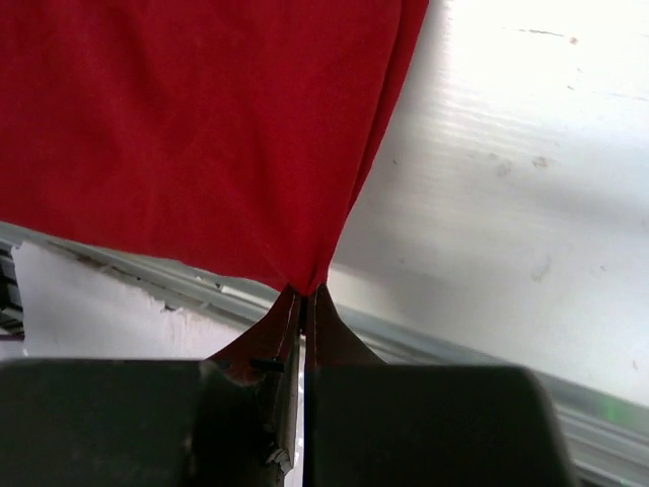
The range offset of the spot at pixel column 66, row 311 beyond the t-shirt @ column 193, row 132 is 15.1 centimeters.
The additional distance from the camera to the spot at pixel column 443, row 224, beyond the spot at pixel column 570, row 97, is 3.9 centimeters.
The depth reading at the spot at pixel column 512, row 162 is 17.8 centimeters.
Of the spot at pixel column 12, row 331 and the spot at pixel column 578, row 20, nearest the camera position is the spot at pixel column 578, row 20.
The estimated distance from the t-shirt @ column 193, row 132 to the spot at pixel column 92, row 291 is 20.0 centimeters.
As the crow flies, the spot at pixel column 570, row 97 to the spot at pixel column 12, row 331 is 49.6 centimeters.
